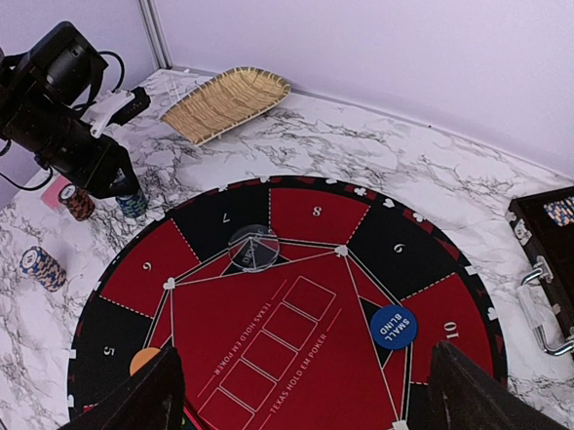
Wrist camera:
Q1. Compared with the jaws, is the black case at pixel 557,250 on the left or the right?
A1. right

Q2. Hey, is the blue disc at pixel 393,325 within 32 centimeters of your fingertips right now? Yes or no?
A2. yes

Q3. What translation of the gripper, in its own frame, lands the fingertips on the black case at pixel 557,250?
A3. 30.5 centimeters to the right; 11.0 centimeters down; 19.7 centimeters forward

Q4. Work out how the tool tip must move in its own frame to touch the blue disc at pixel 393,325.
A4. 9.0 centimeters to the right; 16.7 centimeters down; 16.5 centimeters forward

